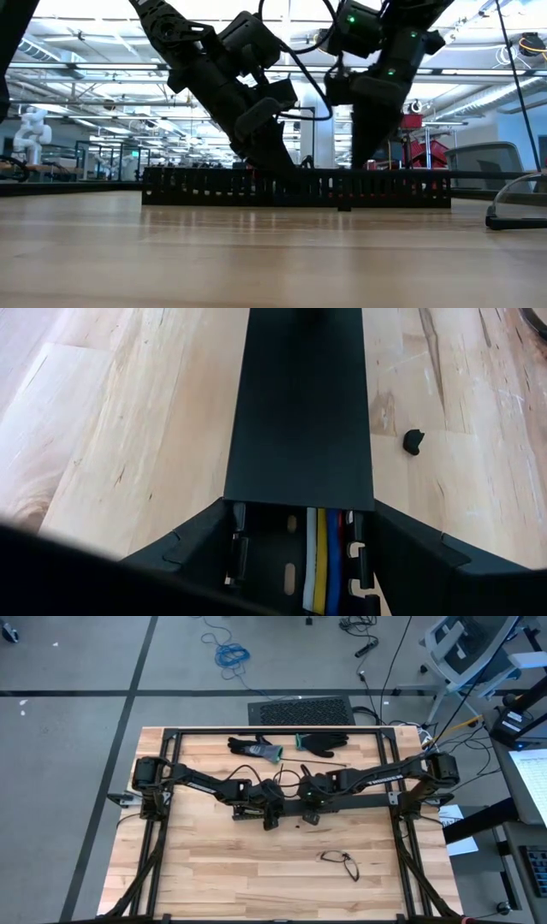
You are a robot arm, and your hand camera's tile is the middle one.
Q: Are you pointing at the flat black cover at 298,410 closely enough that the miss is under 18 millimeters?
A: no
